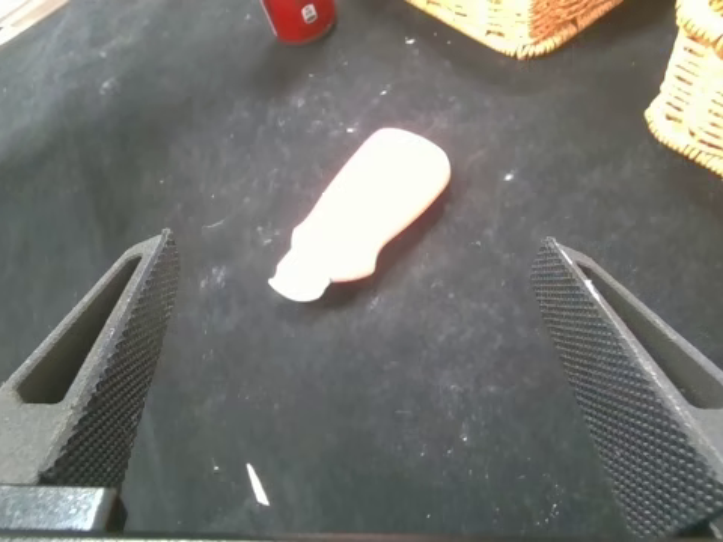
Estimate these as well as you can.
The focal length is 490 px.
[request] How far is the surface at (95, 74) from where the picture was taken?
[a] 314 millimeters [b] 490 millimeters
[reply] b
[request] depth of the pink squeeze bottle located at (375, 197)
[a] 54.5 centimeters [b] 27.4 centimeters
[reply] b
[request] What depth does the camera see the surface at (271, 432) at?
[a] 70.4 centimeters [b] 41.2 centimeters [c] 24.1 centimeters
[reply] c
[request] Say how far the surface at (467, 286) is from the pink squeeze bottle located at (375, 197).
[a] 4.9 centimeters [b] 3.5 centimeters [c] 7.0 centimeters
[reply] c
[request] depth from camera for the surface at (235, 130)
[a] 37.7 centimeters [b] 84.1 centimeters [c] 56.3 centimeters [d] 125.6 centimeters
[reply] a
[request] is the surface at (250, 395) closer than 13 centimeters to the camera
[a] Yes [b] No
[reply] b
